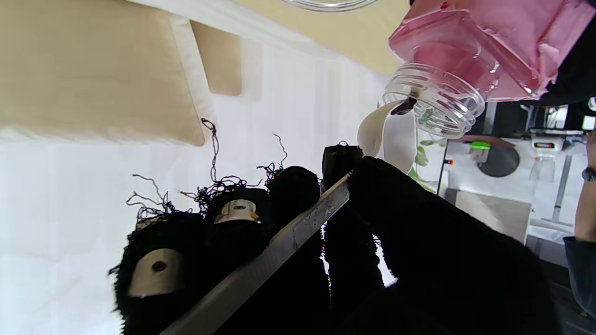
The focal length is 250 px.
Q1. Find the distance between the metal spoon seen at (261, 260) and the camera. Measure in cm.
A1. 7 centimetres

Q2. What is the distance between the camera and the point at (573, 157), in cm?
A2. 184 centimetres

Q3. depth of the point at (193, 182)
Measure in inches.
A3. 17 inches

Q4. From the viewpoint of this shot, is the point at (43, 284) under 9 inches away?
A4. no

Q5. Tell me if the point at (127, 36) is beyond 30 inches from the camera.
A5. no

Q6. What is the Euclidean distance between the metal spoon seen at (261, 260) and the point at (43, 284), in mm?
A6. 420 millimetres

